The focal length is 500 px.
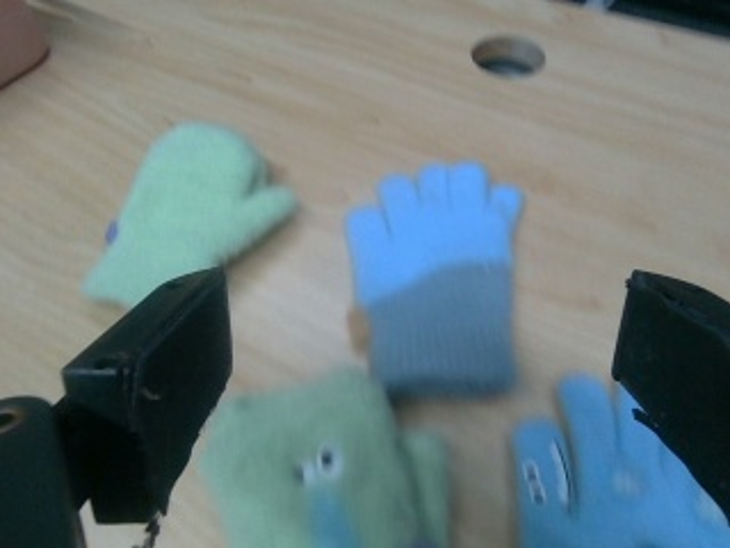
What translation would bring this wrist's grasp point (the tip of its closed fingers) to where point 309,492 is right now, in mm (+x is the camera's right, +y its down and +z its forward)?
(-29, 65, 51)

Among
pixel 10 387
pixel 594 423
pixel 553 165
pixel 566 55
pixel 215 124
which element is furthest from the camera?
pixel 566 55

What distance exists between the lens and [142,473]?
0.066 m

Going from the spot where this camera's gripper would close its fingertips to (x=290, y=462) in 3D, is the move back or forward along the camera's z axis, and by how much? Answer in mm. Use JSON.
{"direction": "forward", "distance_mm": 56}

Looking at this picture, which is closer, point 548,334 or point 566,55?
point 548,334

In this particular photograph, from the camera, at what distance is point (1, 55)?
1.081ft

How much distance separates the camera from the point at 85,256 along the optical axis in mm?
254

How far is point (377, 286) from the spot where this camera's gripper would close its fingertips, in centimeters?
11.4

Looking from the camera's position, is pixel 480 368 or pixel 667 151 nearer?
pixel 480 368

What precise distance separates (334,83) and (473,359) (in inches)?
8.58

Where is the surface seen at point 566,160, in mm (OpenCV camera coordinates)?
(114, -64, 276)

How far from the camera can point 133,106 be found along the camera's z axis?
1.059 ft

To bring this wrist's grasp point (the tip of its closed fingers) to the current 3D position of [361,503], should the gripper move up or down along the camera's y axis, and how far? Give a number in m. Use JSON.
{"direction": "down", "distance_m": 0.068}

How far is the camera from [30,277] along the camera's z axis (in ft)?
0.814

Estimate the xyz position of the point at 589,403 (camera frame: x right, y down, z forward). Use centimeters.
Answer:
(8.7, 5.0, 19.0)

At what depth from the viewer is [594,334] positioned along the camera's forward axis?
0.706 feet

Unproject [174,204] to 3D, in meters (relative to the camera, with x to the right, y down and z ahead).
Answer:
(-0.092, -0.034, 0.242)

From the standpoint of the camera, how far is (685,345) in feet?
0.240

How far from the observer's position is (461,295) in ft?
0.698

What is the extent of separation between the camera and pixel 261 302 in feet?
0.767

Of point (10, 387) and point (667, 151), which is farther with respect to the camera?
point (667, 151)

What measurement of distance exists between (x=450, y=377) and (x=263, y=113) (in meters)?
0.211

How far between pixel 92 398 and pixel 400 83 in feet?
0.994

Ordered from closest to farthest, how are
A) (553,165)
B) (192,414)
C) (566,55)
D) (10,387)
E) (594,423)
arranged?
(192,414) → (594,423) → (10,387) → (553,165) → (566,55)

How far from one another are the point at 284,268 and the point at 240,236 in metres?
0.026

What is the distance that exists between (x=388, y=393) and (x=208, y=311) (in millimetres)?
121

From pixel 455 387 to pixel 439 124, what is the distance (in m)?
0.172
